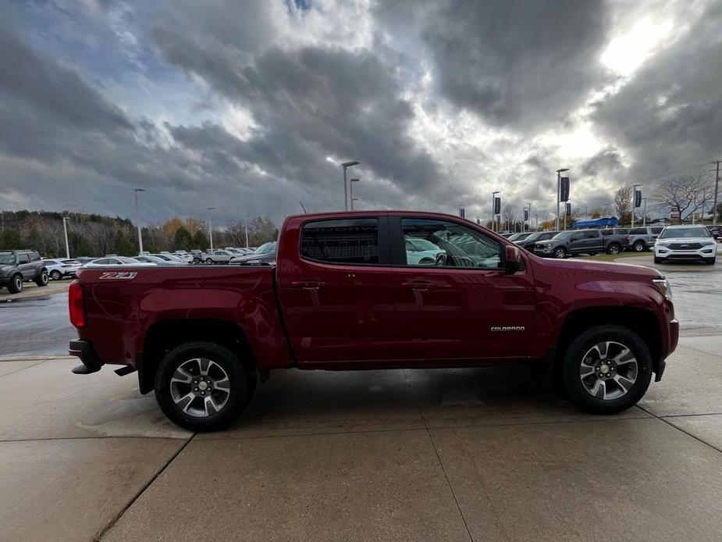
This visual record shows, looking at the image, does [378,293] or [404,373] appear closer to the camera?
[378,293]

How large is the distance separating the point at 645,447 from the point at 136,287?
4370mm

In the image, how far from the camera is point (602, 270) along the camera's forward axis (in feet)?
11.8

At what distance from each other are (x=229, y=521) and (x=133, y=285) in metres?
2.09

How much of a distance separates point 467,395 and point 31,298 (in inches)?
690

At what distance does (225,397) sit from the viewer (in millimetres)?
3510

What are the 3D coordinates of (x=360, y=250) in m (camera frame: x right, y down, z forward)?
(-0.01, -0.19, 3.55)

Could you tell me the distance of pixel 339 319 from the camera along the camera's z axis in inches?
136

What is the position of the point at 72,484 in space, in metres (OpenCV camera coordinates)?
(-2.06, 1.53, 2.80)

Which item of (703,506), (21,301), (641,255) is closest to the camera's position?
(703,506)

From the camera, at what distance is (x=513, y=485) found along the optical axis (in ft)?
8.73

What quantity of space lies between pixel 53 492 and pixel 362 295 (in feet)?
8.60

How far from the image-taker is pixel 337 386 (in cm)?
462

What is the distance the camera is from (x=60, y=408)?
415 centimetres

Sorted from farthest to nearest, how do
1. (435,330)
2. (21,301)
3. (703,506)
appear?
(21,301)
(435,330)
(703,506)

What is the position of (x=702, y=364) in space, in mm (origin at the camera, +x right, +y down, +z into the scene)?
(4243, 1160, 4863)

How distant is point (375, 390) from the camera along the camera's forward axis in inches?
175

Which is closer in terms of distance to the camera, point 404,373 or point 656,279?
point 656,279

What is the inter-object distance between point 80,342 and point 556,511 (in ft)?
13.0

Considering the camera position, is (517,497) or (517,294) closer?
(517,497)

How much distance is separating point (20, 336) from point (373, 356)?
331 inches

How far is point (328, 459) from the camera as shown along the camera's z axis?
3.02 metres

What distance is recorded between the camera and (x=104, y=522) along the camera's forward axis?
2.41 m
